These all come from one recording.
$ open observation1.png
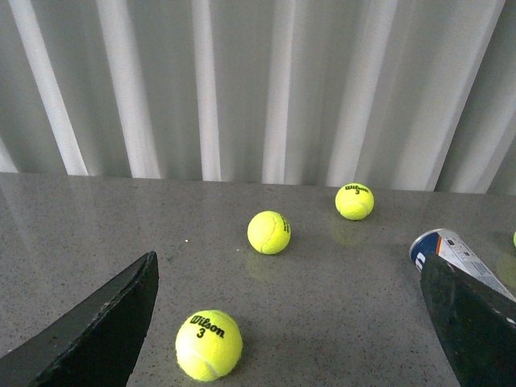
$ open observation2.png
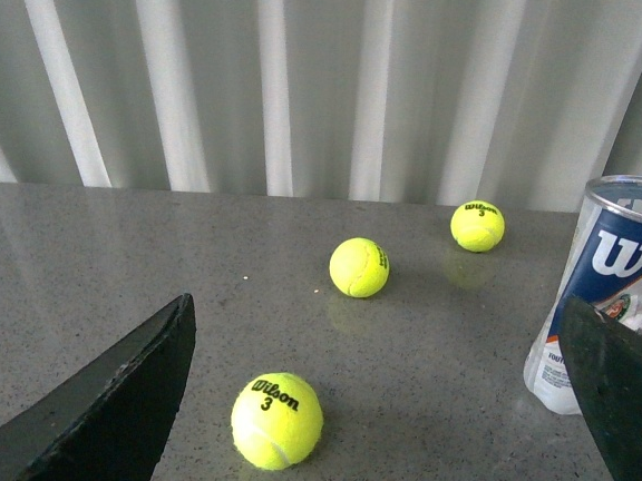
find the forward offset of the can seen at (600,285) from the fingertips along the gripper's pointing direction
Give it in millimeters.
Something like 170 mm.
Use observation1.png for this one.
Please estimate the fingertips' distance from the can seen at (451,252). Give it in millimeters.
372 mm away.
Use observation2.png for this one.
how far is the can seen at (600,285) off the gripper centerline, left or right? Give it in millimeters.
Something like 182 mm to the right.
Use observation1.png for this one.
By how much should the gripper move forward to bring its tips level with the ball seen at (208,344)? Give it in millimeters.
I'd say 121 mm.
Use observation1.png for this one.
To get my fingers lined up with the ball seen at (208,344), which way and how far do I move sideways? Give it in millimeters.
That's 56 mm to the left.
